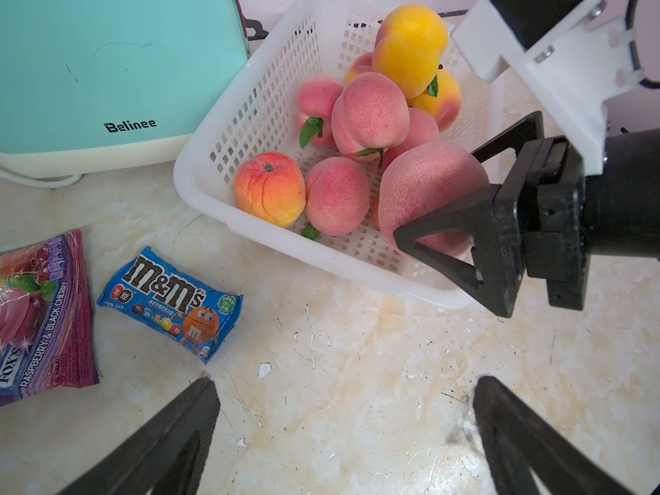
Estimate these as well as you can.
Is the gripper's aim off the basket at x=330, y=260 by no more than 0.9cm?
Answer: no
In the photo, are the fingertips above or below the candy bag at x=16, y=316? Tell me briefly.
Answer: The fingertips appear below the candy bag at x=16, y=316 in the photo.
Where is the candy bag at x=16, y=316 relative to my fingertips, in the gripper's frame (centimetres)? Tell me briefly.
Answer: Go 26.6cm left, 6.8cm down and 11.2cm forward.
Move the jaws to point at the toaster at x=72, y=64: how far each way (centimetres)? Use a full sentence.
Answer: For a straight-on approach to the toaster at x=72, y=64, shift the end effector 21.0cm left and 10.4cm up.
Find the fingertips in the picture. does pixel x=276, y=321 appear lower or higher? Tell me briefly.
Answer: Pixel x=276, y=321 is higher in the picture.
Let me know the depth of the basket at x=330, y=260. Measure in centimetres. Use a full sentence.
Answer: The basket at x=330, y=260 has a depth from the camera of 20.3cm.
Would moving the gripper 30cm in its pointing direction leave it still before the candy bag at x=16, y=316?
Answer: no
